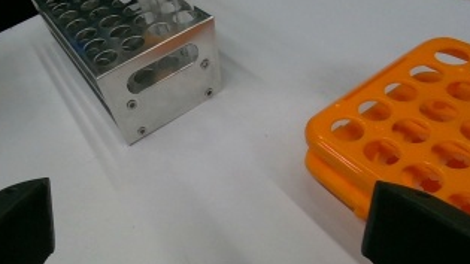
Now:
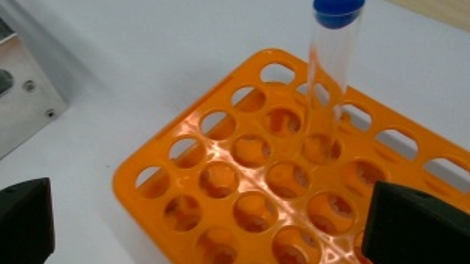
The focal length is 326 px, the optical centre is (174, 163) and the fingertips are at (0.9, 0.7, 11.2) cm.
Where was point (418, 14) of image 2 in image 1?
out of view
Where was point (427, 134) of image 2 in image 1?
out of view
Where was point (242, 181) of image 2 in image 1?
[436, 131]
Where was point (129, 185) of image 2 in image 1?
[325, 131]
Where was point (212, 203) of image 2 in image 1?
[409, 146]
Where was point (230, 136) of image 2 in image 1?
[415, 99]
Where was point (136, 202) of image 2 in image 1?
[335, 142]
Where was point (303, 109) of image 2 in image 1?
out of view
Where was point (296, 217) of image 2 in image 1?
out of view
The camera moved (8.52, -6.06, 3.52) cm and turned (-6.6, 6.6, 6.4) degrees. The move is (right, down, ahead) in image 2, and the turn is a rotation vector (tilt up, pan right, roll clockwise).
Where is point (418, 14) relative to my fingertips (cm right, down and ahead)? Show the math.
In image 1: out of view, so can't triangulate
Depth by eye ≈ 23.8 cm
Right of the camera ≈ 18.0 cm
Down from the camera ≈ -11.1 cm
Offset = (right, down, depth) − fingertips = (18.0, -11.1, 23.8) − (0.9, 0.7, 11.2) = (17.1, -11.8, 12.6) cm
Would the fingertips close on that exact spot? no
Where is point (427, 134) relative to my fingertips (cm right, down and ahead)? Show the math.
In image 1: out of view, so can't triangulate
Depth by eye ≈ 14.3 cm
Right of the camera = (x − centre x) × depth ÷ focal length = (427 − 174) × 14.3 ÷ 326 = 11.1 cm
Down from the camera = (y − centre y) × depth ÷ focal length = (134 − 163) × 14.3 ÷ 326 = -1.3 cm
Offset = (right, down, depth) − fingertips = (11.1, -1.3, 14.3) − (0.9, 0.7, 11.2) = (10.2, -2.0, 3.1) cm
Would the fingertips close on that exact spot? no
